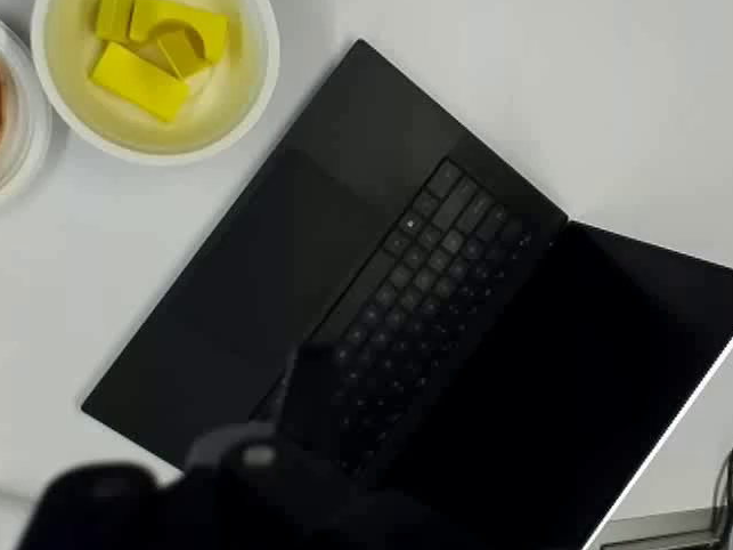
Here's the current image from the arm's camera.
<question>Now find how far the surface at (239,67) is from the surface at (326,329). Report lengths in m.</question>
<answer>Just about 0.208 metres.</answer>
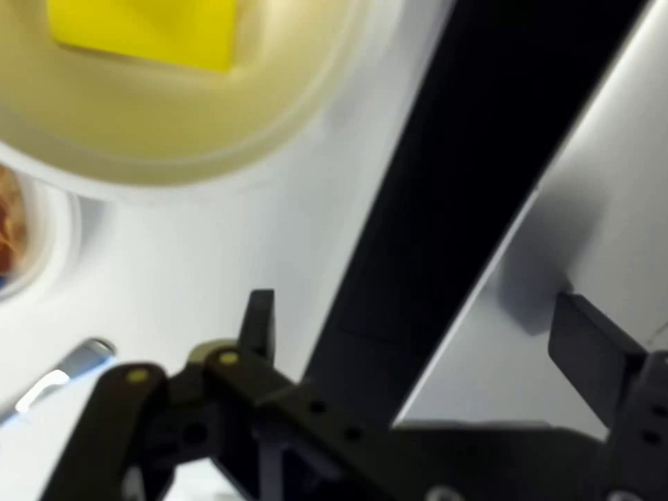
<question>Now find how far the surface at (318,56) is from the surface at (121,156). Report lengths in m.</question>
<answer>Just about 0.080 metres.</answer>
